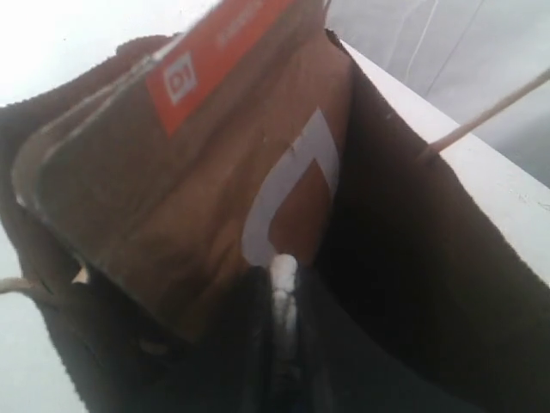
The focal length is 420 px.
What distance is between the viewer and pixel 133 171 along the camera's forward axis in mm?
86

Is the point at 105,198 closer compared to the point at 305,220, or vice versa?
the point at 105,198

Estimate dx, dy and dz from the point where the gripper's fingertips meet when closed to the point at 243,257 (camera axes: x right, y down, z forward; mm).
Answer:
(-11, -12, 9)

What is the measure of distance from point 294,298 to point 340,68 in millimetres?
102

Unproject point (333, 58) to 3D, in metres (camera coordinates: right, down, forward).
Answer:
(0.023, -0.050, 0.163)

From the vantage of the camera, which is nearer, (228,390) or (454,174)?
(228,390)

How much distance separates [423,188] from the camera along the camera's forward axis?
0.167 meters

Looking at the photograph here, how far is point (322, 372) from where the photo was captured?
69 millimetres

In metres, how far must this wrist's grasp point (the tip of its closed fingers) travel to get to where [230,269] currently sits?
0.018

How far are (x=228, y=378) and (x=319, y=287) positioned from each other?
41 millimetres

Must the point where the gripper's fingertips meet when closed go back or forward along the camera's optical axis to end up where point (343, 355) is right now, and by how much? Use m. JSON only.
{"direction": "back", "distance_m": 0.046}

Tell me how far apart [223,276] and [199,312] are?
1.2 cm

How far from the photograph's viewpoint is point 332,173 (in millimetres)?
178

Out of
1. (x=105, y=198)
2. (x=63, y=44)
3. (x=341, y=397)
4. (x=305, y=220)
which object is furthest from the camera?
(x=63, y=44)

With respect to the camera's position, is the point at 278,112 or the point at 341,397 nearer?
the point at 341,397

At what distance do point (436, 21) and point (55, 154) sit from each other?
2.087ft

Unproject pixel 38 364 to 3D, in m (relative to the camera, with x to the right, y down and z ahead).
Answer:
(-0.191, 0.143, 0.346)

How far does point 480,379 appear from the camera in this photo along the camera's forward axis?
0.596 ft

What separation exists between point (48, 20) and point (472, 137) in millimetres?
583

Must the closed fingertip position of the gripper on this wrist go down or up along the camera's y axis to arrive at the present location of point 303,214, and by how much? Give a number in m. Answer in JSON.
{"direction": "up", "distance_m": 0.023}

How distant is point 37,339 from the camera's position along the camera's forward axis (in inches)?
14.03

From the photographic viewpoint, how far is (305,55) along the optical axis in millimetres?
151

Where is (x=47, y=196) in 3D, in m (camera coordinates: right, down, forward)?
(-0.038, 0.001, 0.071)

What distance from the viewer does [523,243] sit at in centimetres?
46.5

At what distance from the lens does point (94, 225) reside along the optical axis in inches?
3.20

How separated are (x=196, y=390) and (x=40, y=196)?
0.040 meters

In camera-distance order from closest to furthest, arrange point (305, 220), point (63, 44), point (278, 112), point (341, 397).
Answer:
point (341, 397) < point (278, 112) < point (305, 220) < point (63, 44)
